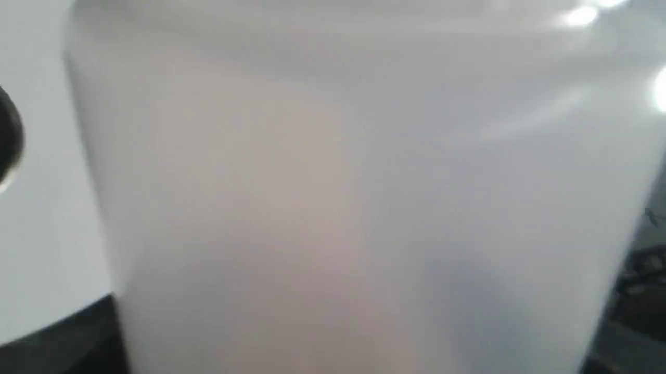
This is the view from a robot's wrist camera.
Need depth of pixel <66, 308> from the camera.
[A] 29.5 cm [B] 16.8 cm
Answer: A
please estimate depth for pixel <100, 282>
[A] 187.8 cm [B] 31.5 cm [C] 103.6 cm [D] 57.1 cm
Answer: B
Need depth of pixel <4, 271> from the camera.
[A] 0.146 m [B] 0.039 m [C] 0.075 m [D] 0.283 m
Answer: D
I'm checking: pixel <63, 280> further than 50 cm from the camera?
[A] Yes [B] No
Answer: B
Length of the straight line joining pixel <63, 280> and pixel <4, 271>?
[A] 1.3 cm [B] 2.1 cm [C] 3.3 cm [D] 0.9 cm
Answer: C
